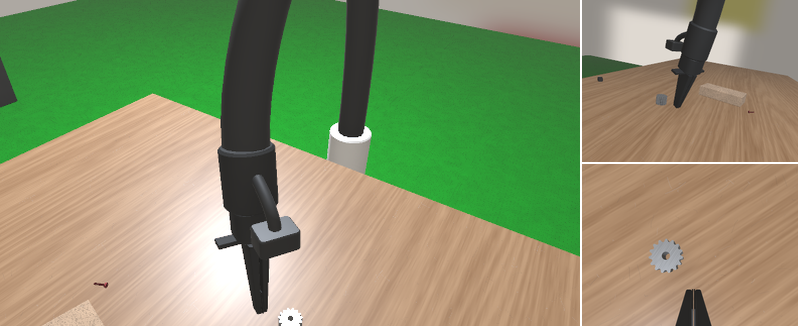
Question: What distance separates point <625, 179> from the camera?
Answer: 159mm

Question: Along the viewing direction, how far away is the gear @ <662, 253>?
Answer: 128mm

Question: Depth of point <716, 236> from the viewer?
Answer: 153mm

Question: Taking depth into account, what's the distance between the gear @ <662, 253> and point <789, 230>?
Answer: 137mm

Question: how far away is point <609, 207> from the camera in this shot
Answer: 155mm

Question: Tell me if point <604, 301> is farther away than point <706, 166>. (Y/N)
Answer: N

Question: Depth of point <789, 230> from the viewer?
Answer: 155mm

